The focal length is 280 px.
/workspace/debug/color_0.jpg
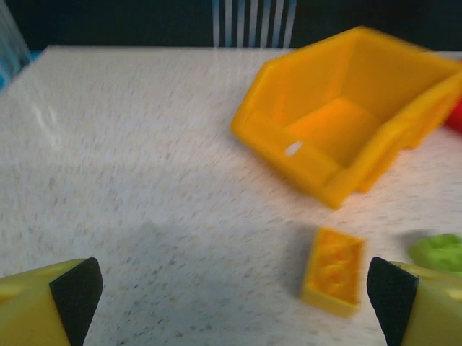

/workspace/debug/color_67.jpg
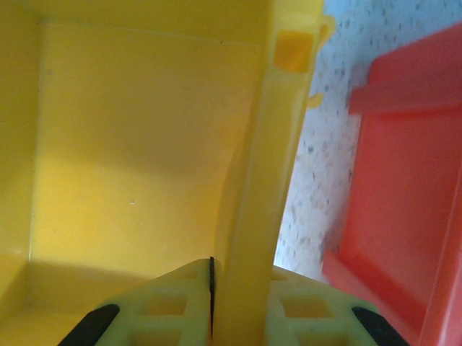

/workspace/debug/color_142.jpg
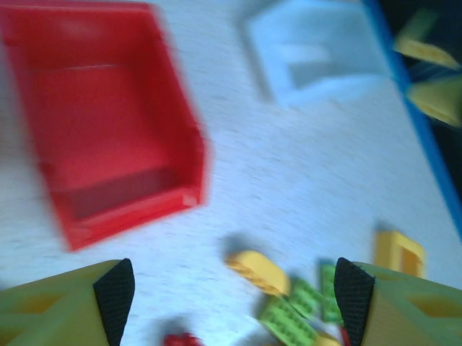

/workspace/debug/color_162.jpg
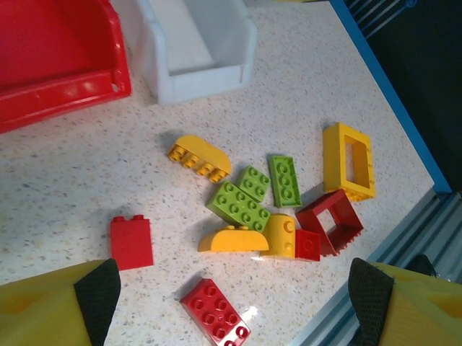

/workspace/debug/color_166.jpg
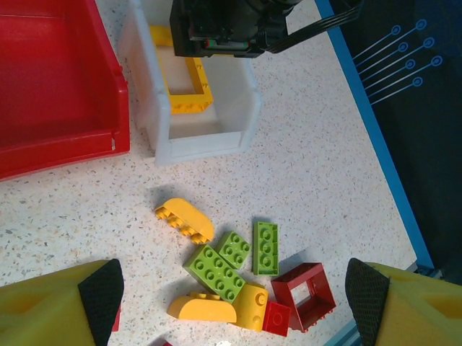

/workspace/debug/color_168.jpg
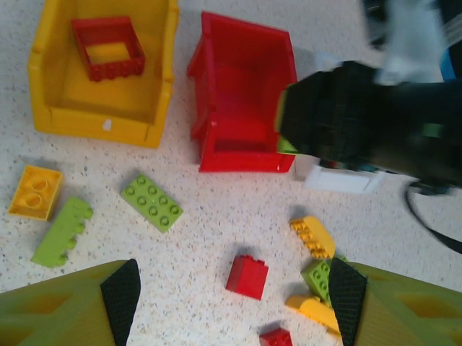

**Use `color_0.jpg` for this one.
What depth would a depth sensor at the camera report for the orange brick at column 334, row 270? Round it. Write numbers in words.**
Seven inches

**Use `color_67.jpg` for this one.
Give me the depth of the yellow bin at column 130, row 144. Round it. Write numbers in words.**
Five inches

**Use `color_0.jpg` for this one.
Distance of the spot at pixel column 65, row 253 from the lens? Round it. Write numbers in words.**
Eight inches

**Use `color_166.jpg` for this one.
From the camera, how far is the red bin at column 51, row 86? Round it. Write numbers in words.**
Eleven inches

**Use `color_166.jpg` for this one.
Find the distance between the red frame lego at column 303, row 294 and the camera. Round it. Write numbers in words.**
Fifteen inches

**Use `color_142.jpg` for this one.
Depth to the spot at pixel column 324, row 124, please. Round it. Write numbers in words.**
Sixteen inches

